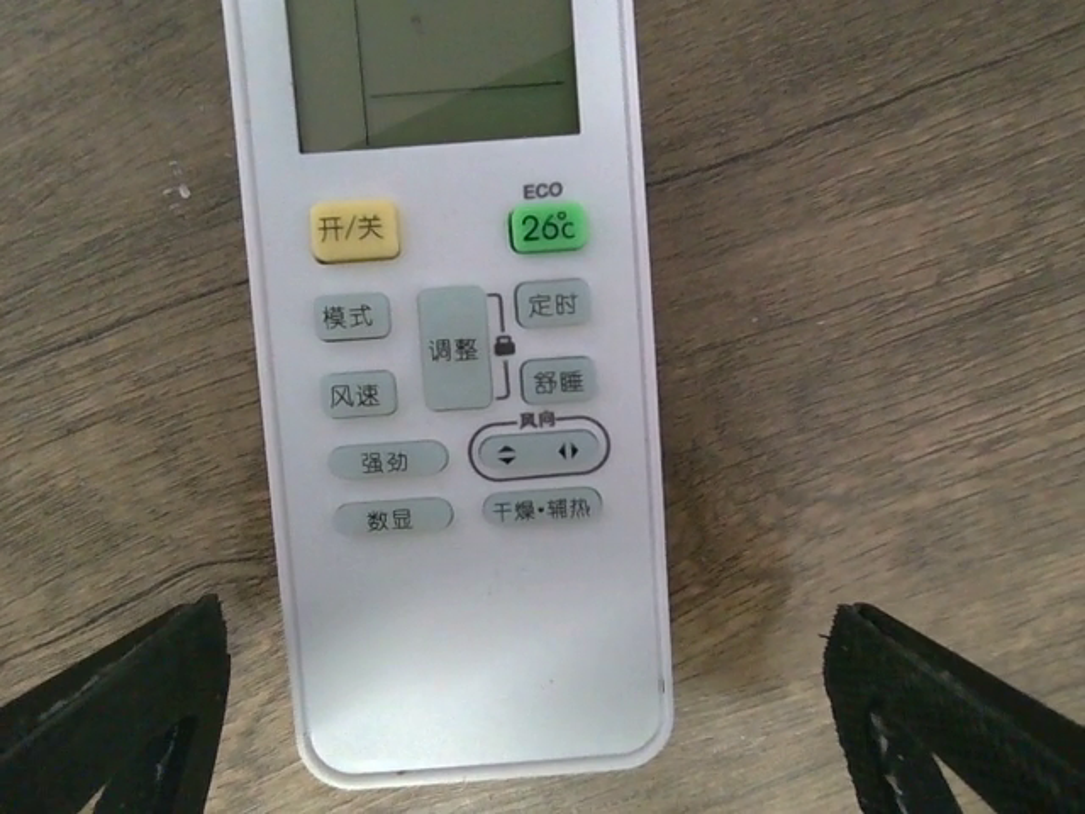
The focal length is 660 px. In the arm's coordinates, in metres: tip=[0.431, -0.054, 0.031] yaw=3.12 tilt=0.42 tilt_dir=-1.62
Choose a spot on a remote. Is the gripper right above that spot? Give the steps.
Remote: pixel (443, 165)
Going straight down, the gripper lands at: (550, 645)
Offset right in the picture: about -0.014 m
Offset up in the picture: about 0.068 m
Picture right, in the arm's axes = (cos(yaw), sin(yaw)) = (cos(3.12), sin(3.12)) = (-1.000, 0.022)
Picture up, in the arm's axes = (-sin(yaw), cos(yaw)) = (-0.022, -1.000)
Move = offset right * picture right + offset up * picture up = -0.014 * (-1.000, 0.022) + 0.068 * (-0.022, -1.000) = (0.013, -0.068) m
Goal = tip + move = (0.431, -0.054) + (0.013, -0.068) = (0.444, -0.122) m
Length of the move = sqrt(0.013^2 + (-0.068)^2) = 0.069 m
Lined up (within 0.02 m)? 0.069 >= 0.02, so no
